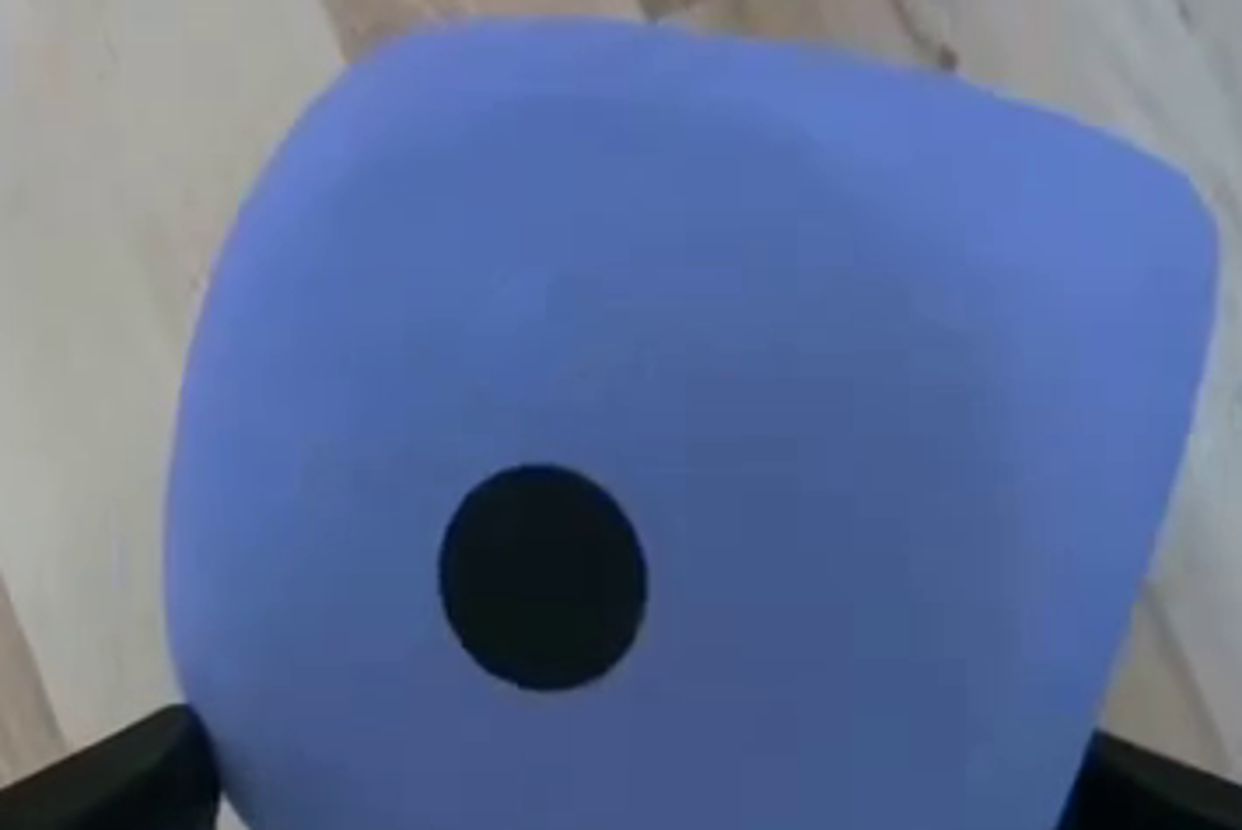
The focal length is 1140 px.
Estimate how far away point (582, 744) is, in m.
0.089
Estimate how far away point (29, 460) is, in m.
0.188
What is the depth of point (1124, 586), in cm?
7.9
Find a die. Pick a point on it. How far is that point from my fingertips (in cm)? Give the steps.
Where the fingertips would meet: pixel (627, 760), depth ≈ 10.9 cm
Die: pixel (680, 523), depth ≈ 8.4 cm
Forward = object depth - fingertip depth = 8.4 - 10.9 = -2.5 cm
Right of the fingertips ≈ 0.2 cm
Down from the fingertips ≈ -2.2 cm
Straight-line distance = √(forward² + right² + down²) = √((-2.5)² + 0.2² + (-2.2)²) = 3.3 cm
